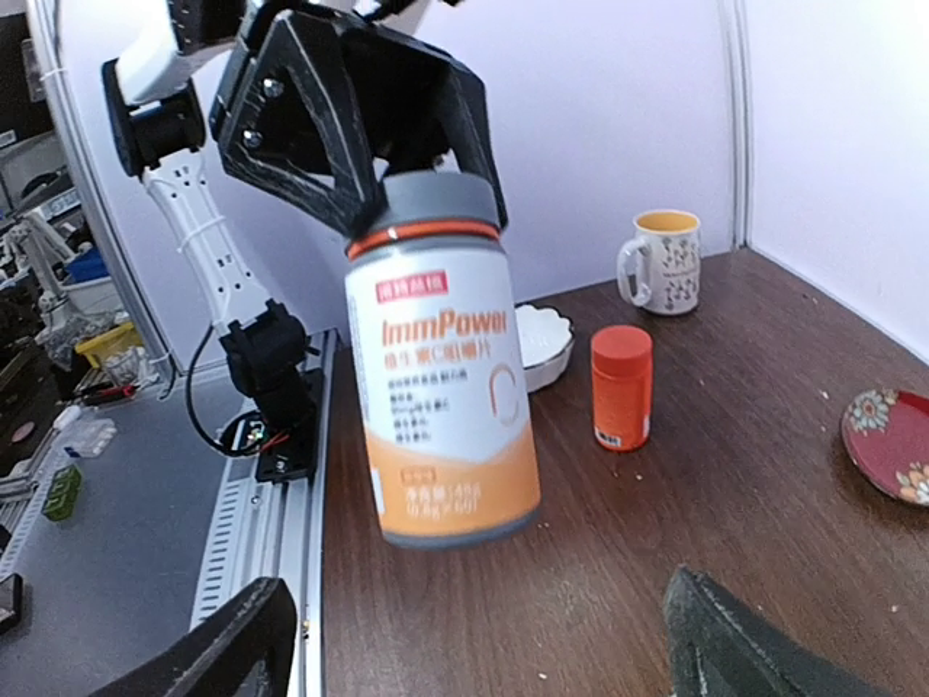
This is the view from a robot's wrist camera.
<question>If a claw at its widest opening fit the cream mug with no room to spare, could it pick up the cap near (620, 349)?
A: no
B: yes</question>
<answer>B: yes</answer>
<question>If you could just squeeze the cream mug through an opening, would the cap near (620, 349) make it through that same opening?
A: no
B: yes</question>
<answer>B: yes</answer>
<question>Sorting items by how far they are from the camera, closest first, does the cap near (620, 349) come after the cream mug?
A: yes
B: no</question>
<answer>B: no</answer>
